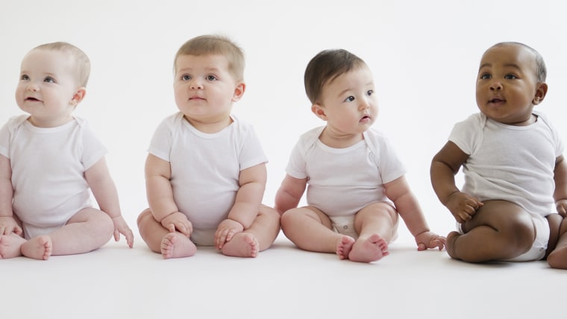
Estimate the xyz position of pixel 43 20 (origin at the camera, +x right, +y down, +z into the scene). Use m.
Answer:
(-1.23, -0.71, 3.68)

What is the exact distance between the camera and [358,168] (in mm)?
2484

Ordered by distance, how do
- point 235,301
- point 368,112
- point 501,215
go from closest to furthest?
point 235,301 → point 501,215 → point 368,112

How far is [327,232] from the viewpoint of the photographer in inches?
91.7

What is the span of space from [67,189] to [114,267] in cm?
45

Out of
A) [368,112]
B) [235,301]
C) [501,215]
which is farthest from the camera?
[368,112]

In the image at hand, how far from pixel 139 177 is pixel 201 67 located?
1296 millimetres

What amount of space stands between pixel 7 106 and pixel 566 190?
268 cm

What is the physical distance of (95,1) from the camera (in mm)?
3703

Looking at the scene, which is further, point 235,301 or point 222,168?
point 222,168

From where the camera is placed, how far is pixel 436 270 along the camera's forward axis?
2.02 m

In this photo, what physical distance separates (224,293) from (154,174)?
2.50ft

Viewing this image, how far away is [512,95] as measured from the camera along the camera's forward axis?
219cm

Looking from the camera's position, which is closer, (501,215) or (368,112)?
(501,215)

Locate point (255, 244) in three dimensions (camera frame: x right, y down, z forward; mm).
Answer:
(-87, 264, 2225)

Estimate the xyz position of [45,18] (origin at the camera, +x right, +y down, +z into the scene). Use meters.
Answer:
(-1.22, -0.72, 3.68)

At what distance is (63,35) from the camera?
3660 millimetres

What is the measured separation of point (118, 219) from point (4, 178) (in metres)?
0.39

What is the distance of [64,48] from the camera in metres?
2.39

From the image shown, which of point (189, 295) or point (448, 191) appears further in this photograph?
point (448, 191)

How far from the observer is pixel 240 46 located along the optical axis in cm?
254

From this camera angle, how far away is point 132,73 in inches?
145

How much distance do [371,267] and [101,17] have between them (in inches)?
89.3
